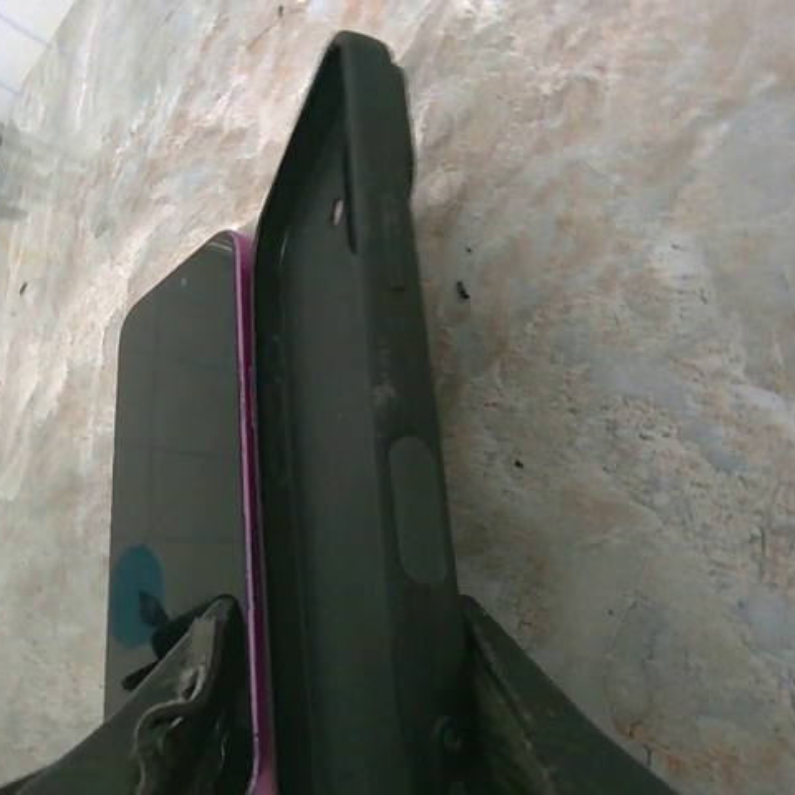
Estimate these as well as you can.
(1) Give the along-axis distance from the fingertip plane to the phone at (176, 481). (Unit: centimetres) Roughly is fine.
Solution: approximately 8 centimetres
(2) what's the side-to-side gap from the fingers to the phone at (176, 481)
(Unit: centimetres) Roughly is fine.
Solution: left by 4 centimetres
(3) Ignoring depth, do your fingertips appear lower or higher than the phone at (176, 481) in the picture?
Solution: lower
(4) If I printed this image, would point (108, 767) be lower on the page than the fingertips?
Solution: yes
